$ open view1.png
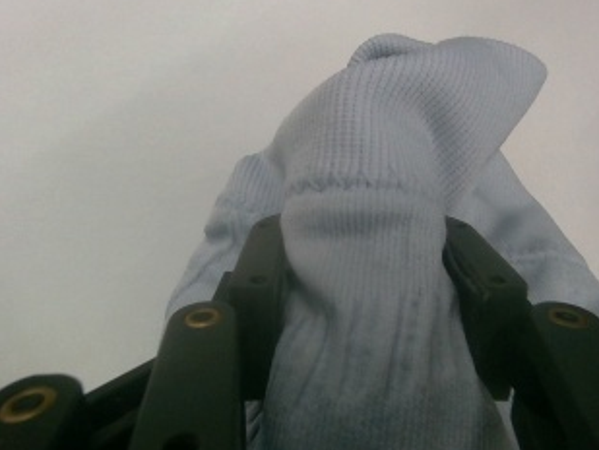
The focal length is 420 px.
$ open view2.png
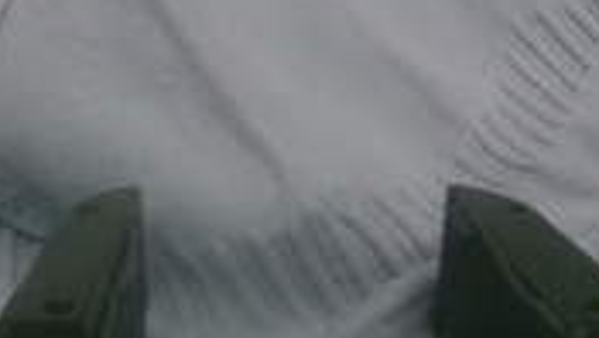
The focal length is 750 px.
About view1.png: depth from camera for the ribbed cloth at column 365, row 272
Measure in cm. 8.3
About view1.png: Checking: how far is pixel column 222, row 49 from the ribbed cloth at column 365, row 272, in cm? 22.1
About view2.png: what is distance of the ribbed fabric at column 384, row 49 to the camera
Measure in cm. 16.6
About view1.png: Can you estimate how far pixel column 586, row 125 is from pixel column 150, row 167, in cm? 31.1
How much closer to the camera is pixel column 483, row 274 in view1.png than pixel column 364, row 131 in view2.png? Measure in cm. 6.6
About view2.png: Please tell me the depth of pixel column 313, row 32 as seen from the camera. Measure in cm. 16.0
